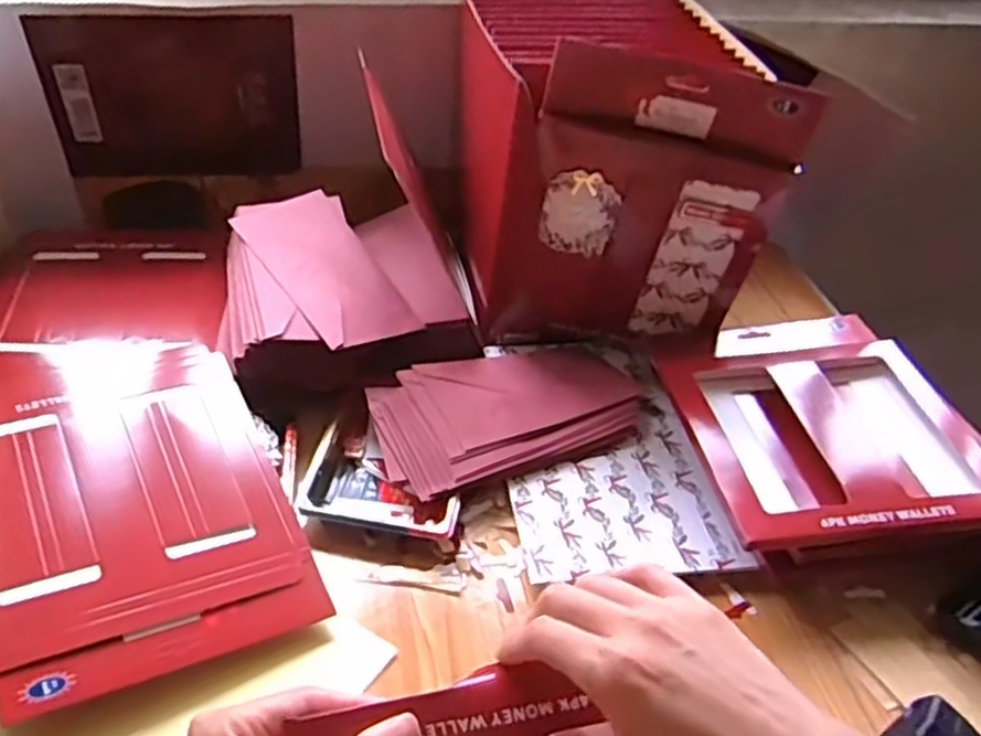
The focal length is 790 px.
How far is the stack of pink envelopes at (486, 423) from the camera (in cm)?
63.2
